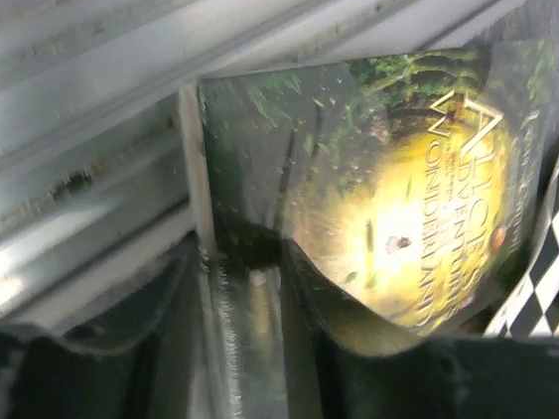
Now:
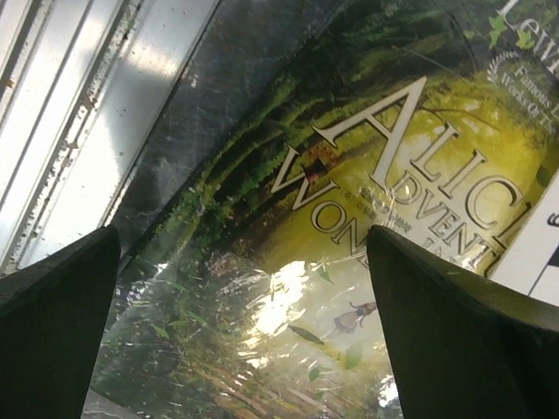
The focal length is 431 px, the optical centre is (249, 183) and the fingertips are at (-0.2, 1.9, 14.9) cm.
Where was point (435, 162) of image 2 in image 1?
[478, 168]
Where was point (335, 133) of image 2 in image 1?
[468, 105]
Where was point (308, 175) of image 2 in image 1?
[446, 116]
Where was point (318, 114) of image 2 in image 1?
[470, 85]
